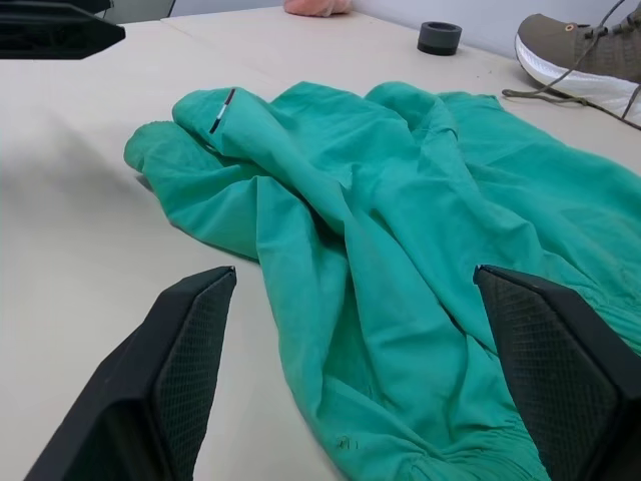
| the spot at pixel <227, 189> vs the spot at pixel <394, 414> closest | The spot at pixel <394, 414> |
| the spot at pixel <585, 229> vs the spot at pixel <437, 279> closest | The spot at pixel <437, 279> |
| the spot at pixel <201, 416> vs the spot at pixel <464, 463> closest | The spot at pixel <201, 416> |
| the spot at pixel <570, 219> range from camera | 10.2 inches |
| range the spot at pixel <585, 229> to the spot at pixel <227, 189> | 9.2 inches |
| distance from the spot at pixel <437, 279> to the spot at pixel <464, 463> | 3.7 inches |
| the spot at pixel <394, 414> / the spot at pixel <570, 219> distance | 7.4 inches |
